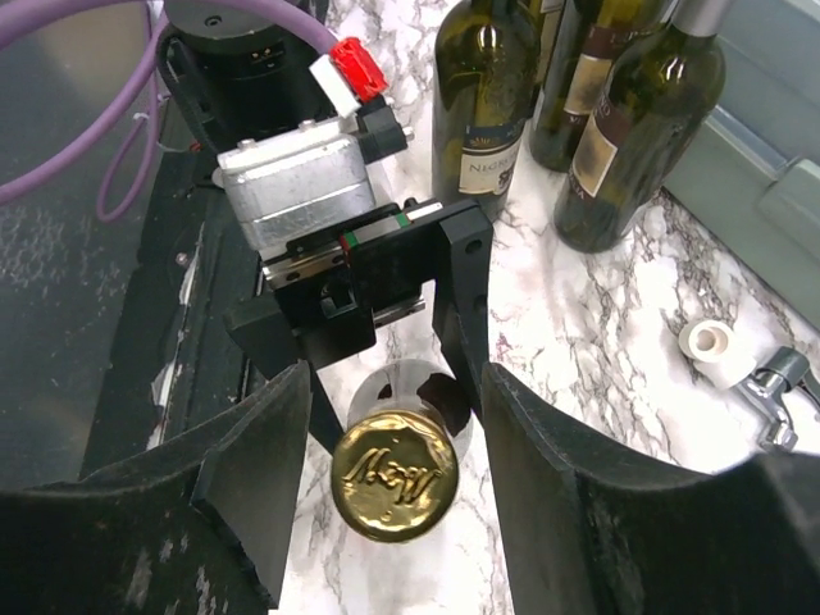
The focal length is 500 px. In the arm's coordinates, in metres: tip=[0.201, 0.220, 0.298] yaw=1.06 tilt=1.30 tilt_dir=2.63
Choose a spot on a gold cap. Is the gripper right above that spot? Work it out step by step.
Gold cap: pixel (393, 470)
Going straight down, the gripper lands at: (407, 480)
Gap right in the picture ≈ 0.001 m
Gap up in the picture ≈ -0.030 m
Picture right, in the arm's axes = (cos(yaw), sin(yaw)) = (cos(1.06), sin(1.06)) = (0.489, 0.872)
Picture up, in the arm's axes = (-sin(yaw), cos(yaw)) = (-0.872, 0.489)
Move = gap right × picture right + gap up × picture up = 0.001 × (0.489, 0.872) + (-0.030) × (-0.872, 0.489) = (0.027, -0.014) m
Goal = tip + move = (0.201, 0.220) + (0.027, -0.014) = (0.228, 0.206) m
Distance to move = √(0.027² + (-0.014)²) = 0.030 m
Lined up (within 0.02 m)? 0.030 ≥ 0.02, so no
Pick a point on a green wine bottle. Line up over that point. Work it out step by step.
Green wine bottle: pixel (598, 28)
Going straight down, the gripper lands at: (407, 480)
Gap right in the picture ≈ 0.148 m
Gap up in the picture ≈ 0.305 m
Picture right, in the arm's axes = (cos(yaw), sin(yaw)) = (cos(1.06), sin(1.06)) = (0.489, 0.872)
Picture up, in the arm's axes = (-sin(yaw), cos(yaw)) = (-0.872, 0.489)
Move = gap right × picture right + gap up × picture up = 0.148 × (0.489, 0.872) + 0.305 × (-0.872, 0.489) = (-0.194, 0.278) m
Goal = tip + move = (0.201, 0.220) + (-0.194, 0.278) = (0.007, 0.498) m
Distance to move = √((-0.194)² + 0.278²) = 0.339 m
Lined up to begin with (within 0.02 m)? 0.339 ≥ 0.02, so no
